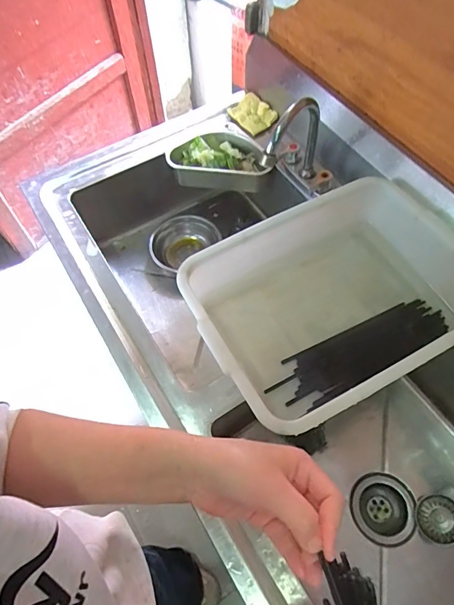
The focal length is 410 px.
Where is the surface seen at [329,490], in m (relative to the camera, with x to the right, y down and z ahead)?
(0.074, 0.136, 0.300)

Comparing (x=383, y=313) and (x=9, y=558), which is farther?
(x=383, y=313)

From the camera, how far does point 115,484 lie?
1.086ft

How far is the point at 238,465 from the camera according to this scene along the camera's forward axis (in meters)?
0.30

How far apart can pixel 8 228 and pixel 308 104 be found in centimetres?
122.9

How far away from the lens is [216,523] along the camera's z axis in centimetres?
53.9

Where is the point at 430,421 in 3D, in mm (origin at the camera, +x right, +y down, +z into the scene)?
(381, 223, 778)

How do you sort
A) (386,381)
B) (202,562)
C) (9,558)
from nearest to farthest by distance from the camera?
(9,558), (386,381), (202,562)

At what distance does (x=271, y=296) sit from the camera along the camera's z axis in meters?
0.71

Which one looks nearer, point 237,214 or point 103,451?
point 103,451

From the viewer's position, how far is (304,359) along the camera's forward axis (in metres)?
0.64

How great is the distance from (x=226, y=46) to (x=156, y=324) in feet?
4.54

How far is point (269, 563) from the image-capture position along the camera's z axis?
521 mm

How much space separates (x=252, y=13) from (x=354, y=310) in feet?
2.08

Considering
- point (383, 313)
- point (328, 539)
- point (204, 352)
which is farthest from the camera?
point (204, 352)

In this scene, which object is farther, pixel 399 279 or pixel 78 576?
pixel 399 279

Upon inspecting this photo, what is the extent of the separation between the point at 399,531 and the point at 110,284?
2.134 ft

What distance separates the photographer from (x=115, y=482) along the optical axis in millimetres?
331

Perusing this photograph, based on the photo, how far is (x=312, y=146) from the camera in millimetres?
750

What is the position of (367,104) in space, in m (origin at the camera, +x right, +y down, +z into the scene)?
(0.245, -0.345, 0.722)

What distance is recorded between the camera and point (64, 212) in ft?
2.64

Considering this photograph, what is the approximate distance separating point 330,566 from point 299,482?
8.5 centimetres

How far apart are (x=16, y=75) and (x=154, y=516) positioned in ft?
4.41
